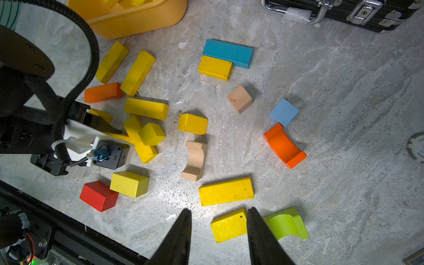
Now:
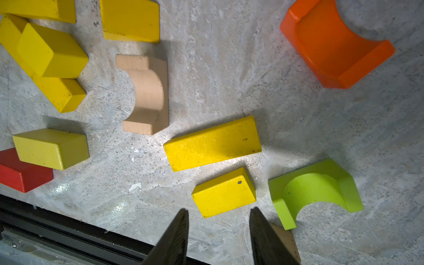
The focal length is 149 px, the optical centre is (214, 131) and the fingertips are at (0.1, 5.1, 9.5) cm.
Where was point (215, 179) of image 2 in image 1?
[226, 215]
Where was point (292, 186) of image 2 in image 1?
[272, 222]
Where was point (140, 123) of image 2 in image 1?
[190, 174]
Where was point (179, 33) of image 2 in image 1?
[215, 132]
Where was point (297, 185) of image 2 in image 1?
[275, 222]
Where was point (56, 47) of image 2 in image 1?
[157, 132]
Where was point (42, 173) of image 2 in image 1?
[112, 200]
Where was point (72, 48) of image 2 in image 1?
[161, 132]
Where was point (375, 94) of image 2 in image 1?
[311, 172]
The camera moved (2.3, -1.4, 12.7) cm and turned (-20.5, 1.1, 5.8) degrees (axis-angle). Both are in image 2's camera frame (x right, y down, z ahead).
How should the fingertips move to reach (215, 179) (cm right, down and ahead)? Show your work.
In image 1: (226, 215)
Lens distortion: small, but non-square pixels can throw off triangulation
Estimated depth ≈ 15.9 cm
Right of the camera ≈ 0.1 cm
Down from the camera ≈ 4.8 cm
From the fingertips = (right, down, depth) − fingertips = (0.1, 4.8, 15.9) − (0.1, 5.1, 9.5) = (0.0, -0.3, 6.4) cm
Would the fingertips close on that exact spot? no
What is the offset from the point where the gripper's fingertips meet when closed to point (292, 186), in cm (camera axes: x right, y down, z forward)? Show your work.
In image 1: (272, 222)
Lens distortion: small, but non-square pixels can throw off triangulation
Estimated depth ≈ 13.7 cm
Right of the camera ≈ 7.2 cm
Down from the camera ≈ 4.7 cm
From the fingertips = (right, down, depth) − fingertips = (7.2, 4.7, 13.7) − (0.1, 5.1, 9.5) = (7.1, -0.4, 4.2) cm
Would the fingertips close on that exact spot? no
